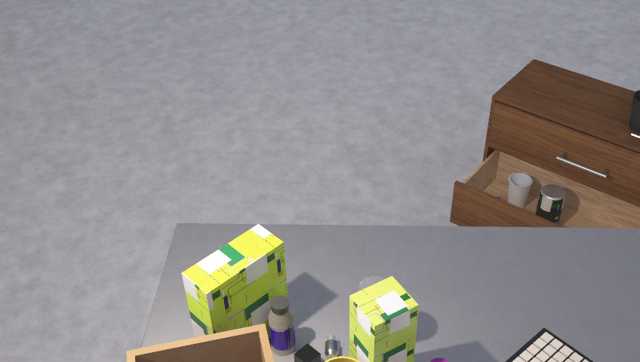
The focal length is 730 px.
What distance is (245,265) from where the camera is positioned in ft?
3.642

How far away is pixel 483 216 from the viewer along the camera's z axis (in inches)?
77.23

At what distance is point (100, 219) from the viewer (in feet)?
9.275

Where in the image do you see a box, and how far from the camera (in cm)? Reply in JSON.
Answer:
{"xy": [236, 283], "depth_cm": 110.9}

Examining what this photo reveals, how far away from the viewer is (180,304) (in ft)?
4.346

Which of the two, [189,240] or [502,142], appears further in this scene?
[502,142]

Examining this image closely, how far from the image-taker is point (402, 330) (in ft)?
3.483

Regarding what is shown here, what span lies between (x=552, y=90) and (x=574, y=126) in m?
0.171

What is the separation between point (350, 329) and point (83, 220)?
1969 millimetres

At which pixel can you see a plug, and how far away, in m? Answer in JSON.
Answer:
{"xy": [331, 347], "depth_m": 1.212}

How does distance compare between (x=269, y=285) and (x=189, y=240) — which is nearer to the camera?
(x=269, y=285)

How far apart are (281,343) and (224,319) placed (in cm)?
12.9

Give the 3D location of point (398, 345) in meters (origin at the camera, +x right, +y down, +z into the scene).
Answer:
(0.117, 0.245, 1.080)

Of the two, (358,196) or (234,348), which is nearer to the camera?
(234,348)

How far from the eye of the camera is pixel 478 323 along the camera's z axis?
50.13 inches

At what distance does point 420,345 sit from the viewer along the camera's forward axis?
1.241 meters

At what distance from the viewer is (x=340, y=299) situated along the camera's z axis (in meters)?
1.324

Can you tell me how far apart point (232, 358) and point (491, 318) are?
47.8 centimetres

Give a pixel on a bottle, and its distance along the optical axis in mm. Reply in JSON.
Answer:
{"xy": [281, 326], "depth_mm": 1182}

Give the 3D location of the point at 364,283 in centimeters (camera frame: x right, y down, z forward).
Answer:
(7.2, 16.6, 117.2)
